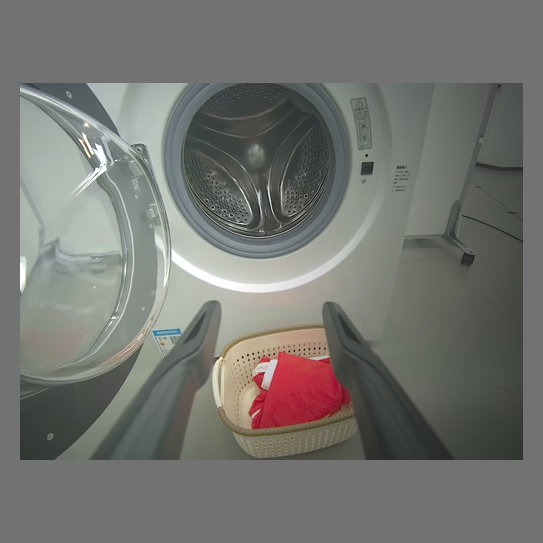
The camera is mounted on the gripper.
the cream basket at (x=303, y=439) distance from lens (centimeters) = 38
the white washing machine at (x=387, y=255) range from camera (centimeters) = 52
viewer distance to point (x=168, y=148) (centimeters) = 41
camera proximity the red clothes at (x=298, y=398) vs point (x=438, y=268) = red clothes at (x=298, y=398)
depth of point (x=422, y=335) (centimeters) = 70
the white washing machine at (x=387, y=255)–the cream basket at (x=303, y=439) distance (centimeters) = 37
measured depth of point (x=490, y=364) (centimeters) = 60
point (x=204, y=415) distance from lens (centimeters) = 54
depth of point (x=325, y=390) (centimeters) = 48
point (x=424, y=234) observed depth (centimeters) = 113
